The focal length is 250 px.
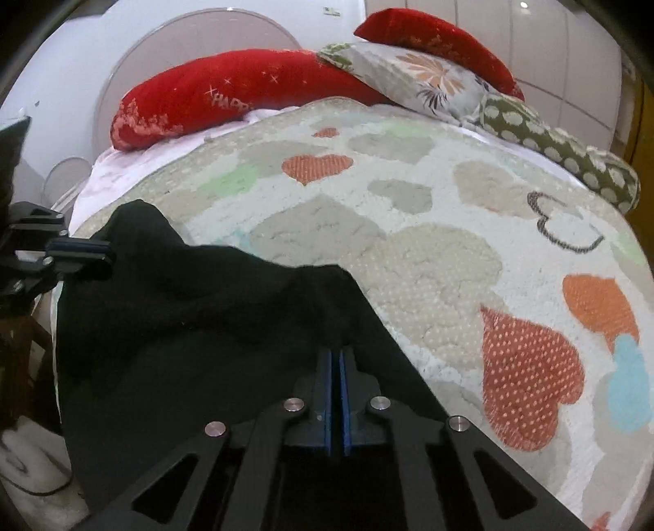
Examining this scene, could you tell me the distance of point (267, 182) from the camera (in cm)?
26.6

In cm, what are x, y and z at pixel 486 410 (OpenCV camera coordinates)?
(8.2, 6.3, 10.2)

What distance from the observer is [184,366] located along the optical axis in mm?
122

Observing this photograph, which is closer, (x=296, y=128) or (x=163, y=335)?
(x=163, y=335)

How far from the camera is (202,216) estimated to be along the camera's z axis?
0.237 metres

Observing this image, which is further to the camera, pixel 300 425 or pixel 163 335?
pixel 163 335

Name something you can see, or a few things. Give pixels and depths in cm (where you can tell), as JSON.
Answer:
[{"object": "dotted pillow", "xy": [564, 151]}, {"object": "pants", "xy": [204, 319], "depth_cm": 13.9}]

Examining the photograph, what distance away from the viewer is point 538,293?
0.459 ft

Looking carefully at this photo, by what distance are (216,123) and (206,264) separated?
0.671m

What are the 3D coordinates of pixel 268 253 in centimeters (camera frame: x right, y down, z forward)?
(-4.6, -2.8, 18.7)

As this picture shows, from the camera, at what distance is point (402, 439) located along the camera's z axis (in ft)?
0.198

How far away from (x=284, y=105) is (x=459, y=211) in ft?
1.909

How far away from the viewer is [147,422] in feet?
0.325

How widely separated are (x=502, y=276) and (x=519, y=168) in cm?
26.3

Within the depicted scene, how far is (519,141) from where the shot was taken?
0.336 metres

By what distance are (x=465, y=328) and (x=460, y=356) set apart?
0.019 m

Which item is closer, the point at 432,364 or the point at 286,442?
the point at 286,442

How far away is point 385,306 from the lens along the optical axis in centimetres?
14.9
